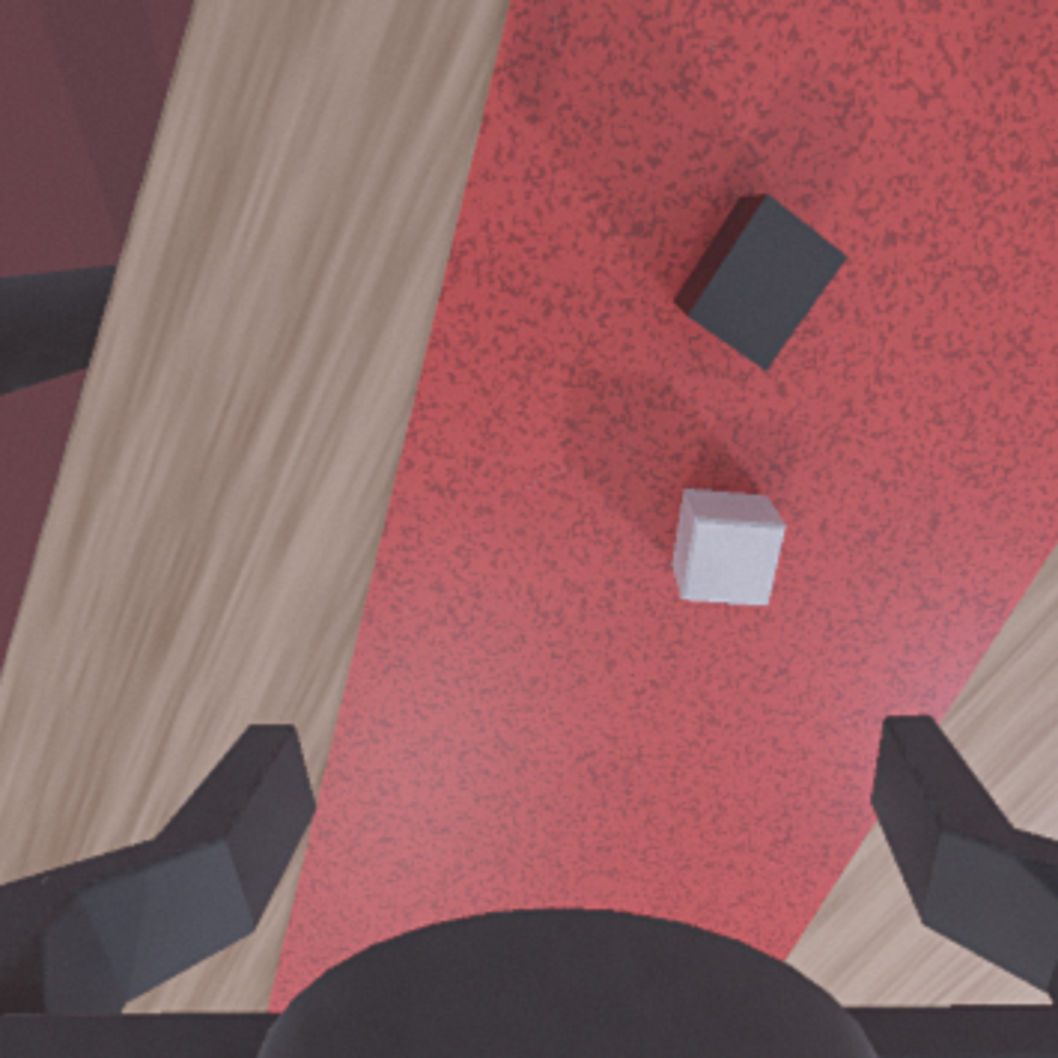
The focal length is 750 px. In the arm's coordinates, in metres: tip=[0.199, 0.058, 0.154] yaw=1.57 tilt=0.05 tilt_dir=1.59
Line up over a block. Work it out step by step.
Block: at (728, 546)
Where the gripper would land: (584, 505)
Offset right in the image ≈ 0.043 m
Offset up in the image ≈ -0.004 m
Image right, in the arm's axes = (cos(yaw), sin(yaw)) = (cos(1.57), sin(1.57)) = (0.001, 1.000)
Image up, in the arm's axes = (-sin(yaw), cos(yaw)) = (-1.000, 0.001)
Move = offset right × image right + offset up × image up = 0.043 × (0.001, 1.000) + (-0.004) × (-1.000, 0.001) = (0.004, 0.043) m
Target = tip + move = (0.199, 0.058) + (0.004, 0.043) = (0.203, 0.101) m
Length of the move = √(0.004² + 0.043²) = 0.043 m
Lined up before moving (within 0.02 m)? 0.043 ≥ 0.02, so no
